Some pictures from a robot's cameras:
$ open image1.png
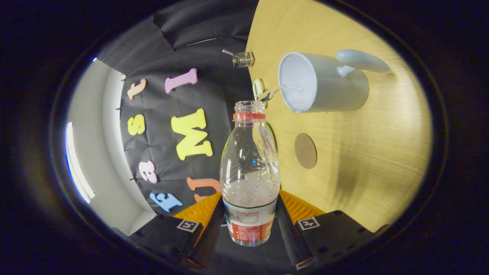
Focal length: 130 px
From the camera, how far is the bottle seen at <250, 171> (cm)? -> Roughly 10.2 cm.
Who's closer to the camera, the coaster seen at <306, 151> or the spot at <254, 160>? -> The spot at <254, 160>.
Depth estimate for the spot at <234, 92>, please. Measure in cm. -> Roughly 74.3 cm.
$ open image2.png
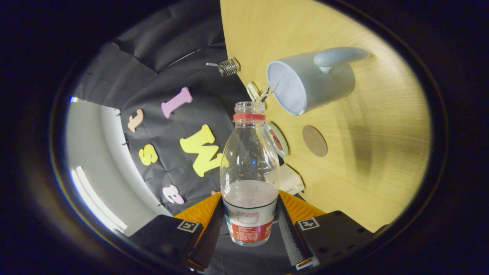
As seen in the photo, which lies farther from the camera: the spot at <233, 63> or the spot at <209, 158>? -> The spot at <209, 158>.
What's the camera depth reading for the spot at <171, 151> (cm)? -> Roughly 86.0 cm.
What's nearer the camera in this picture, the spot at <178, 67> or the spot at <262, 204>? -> The spot at <262, 204>.
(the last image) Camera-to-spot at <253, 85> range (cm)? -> Roughly 56.2 cm.
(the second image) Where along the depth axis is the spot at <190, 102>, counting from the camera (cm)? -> Roughly 78.6 cm.
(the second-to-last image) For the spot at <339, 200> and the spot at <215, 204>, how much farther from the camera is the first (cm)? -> Roughly 9.2 cm.
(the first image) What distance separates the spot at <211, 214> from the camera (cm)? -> Roughly 8.7 cm.
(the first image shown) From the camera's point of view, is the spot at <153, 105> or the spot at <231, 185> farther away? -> The spot at <153, 105>.
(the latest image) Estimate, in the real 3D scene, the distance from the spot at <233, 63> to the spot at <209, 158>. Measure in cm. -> Roughly 70.8 cm.
